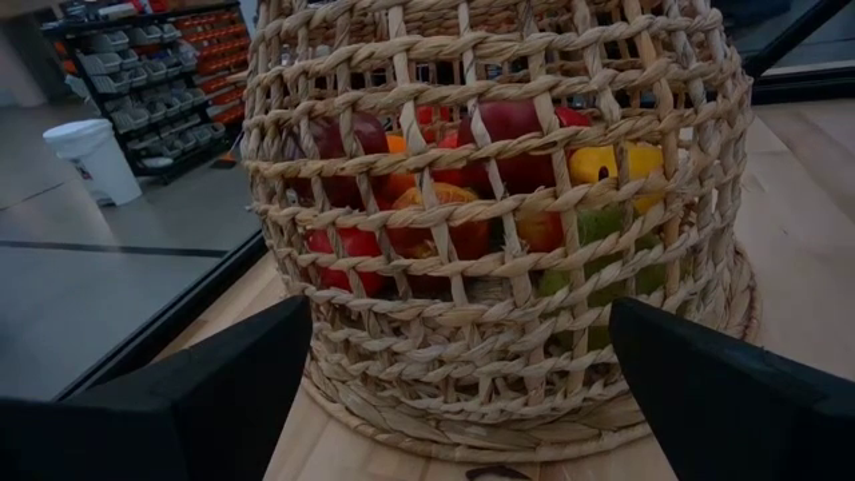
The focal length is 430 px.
Gripper needs to go left or right to reach the smooth yellow pepper @ 601,155?
=> Right
Under 20 centimeters from my fingertips to the basket @ 461,285?
=> Yes
My hand camera: how far up or down to the smooth yellow pepper @ 601,155 from my aim?
=> Up: 2.8 centimeters
